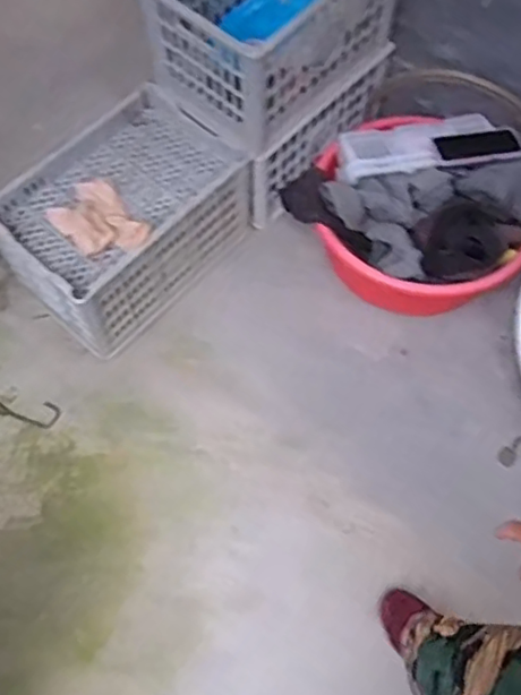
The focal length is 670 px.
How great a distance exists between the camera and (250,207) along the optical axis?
55.86 inches

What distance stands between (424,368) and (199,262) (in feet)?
1.667

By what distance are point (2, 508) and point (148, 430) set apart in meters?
0.292

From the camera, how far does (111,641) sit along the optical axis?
115.3 centimetres

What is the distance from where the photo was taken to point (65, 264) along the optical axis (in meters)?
1.215

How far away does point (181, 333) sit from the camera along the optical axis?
4.521ft

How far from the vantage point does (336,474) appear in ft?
4.196

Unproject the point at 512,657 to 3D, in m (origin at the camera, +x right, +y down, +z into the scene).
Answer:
(0.210, 0.258, 0.572)

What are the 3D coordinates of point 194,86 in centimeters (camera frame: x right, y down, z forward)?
(-12.8, -50.3, 127.0)

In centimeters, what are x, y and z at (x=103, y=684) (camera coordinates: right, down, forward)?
(-25.8, 55.1, 112.0)

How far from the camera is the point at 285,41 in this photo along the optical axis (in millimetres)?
1140

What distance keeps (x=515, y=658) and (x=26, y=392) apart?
1.025 m

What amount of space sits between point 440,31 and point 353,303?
566mm

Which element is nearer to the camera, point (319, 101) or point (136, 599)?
point (136, 599)

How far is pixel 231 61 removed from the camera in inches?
44.06

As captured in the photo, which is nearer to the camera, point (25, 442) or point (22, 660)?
point (22, 660)

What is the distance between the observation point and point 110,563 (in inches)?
47.36

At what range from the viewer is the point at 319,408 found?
1331 millimetres

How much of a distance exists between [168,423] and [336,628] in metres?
0.469

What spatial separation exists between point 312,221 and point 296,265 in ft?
0.448
